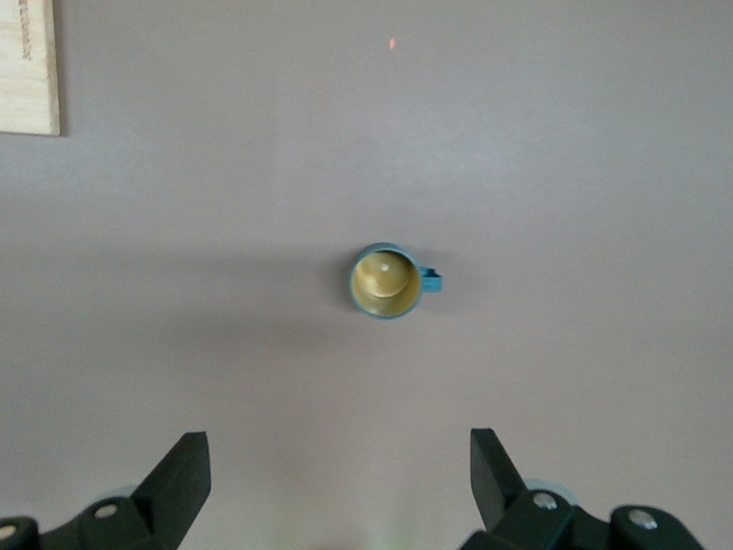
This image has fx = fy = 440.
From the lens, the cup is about 57 centimetres away.
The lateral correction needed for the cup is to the right.
